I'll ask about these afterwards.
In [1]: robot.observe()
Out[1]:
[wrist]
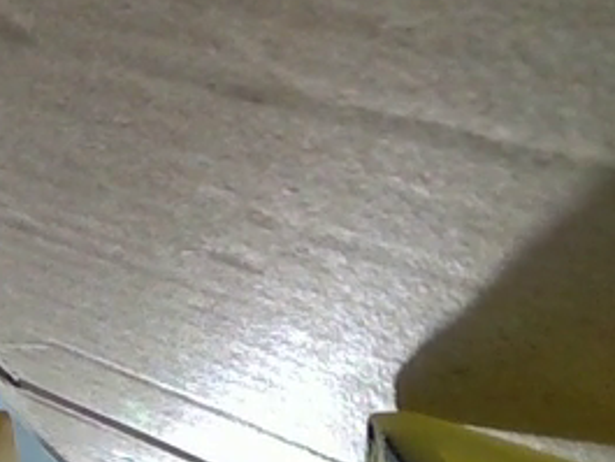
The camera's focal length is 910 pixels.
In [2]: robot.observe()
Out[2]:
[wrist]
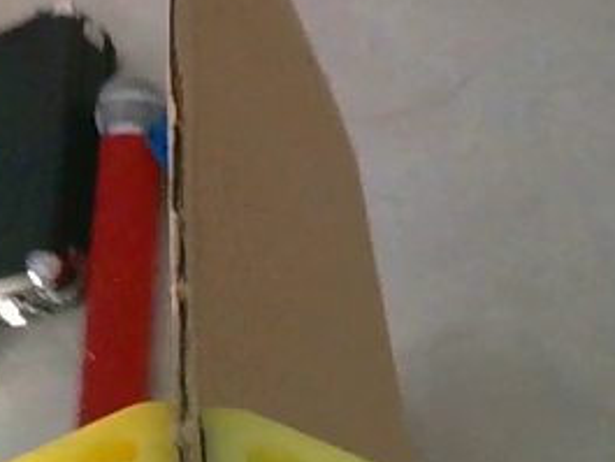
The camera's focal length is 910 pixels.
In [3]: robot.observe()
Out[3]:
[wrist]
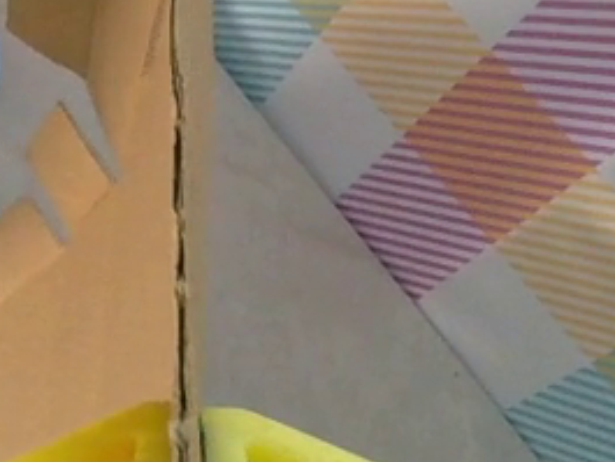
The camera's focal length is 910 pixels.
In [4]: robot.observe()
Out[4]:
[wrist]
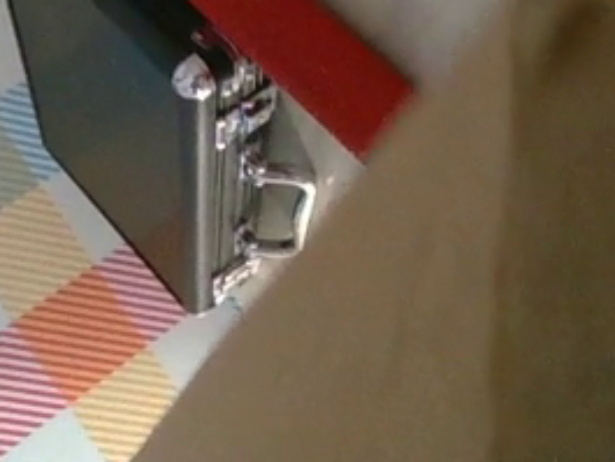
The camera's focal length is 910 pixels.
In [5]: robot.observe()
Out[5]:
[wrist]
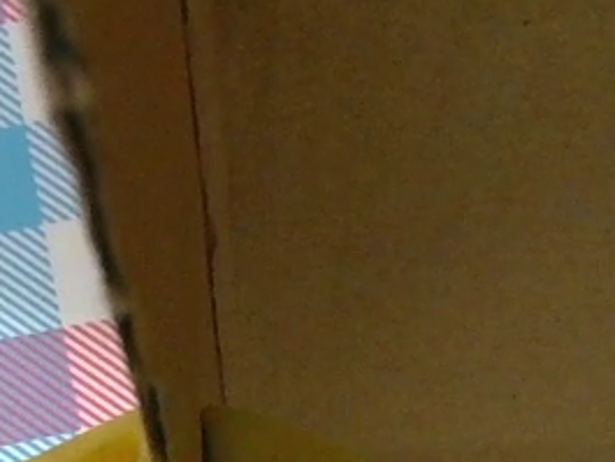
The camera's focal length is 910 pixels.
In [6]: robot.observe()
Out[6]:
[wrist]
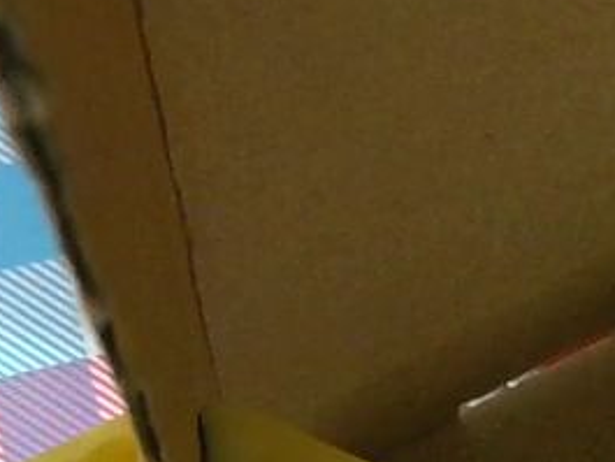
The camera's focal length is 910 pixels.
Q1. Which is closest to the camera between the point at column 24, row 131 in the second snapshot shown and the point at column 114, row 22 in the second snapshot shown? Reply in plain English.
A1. The point at column 24, row 131 in the second snapshot shown is in front.

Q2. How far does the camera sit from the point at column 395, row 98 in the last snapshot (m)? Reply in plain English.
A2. It's 0.099 m away.

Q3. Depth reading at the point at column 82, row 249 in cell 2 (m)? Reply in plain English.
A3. The camera is 0.552 m from the point at column 82, row 249 in cell 2.

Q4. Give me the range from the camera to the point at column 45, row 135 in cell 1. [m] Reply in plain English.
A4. Roughly 0.104 m from the viewpoint.

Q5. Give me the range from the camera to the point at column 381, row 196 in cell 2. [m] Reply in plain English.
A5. Approximately 0.516 m.

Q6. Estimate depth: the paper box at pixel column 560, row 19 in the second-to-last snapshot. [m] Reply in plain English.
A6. 0.111 m.

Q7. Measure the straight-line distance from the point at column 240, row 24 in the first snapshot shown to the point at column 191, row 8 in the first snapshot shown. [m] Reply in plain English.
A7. Somewhere around 0.005 m.

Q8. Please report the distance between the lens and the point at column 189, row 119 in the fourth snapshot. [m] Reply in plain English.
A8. I'd say 0.455 m.

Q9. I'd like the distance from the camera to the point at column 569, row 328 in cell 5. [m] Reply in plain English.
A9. Depth: 0.147 m.

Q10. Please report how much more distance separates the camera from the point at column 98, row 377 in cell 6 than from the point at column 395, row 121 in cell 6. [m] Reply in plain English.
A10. Approximately 0.670 m.

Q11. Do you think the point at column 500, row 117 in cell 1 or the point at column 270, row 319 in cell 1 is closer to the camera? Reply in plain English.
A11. The point at column 500, row 117 in cell 1 is nearer.

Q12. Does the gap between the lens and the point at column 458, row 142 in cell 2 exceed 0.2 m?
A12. yes

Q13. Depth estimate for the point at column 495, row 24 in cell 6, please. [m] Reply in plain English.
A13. Somewhere near 0.097 m.

